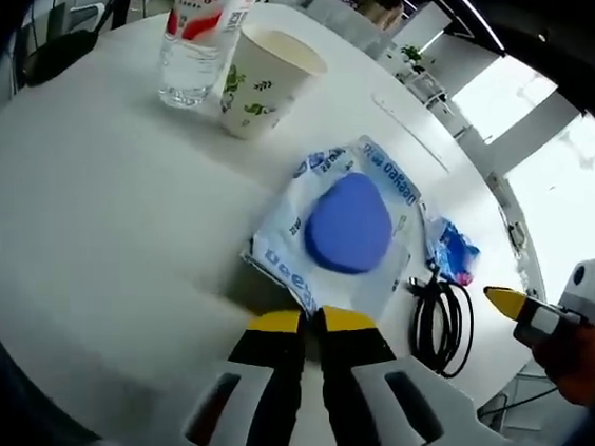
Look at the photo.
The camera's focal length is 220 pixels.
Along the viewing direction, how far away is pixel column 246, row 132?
0.164m
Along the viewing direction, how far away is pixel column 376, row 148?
0.227m
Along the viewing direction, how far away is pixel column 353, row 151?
0.221m
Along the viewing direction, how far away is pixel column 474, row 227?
0.430m
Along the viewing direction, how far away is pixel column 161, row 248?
0.110m
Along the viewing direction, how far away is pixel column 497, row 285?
0.397m
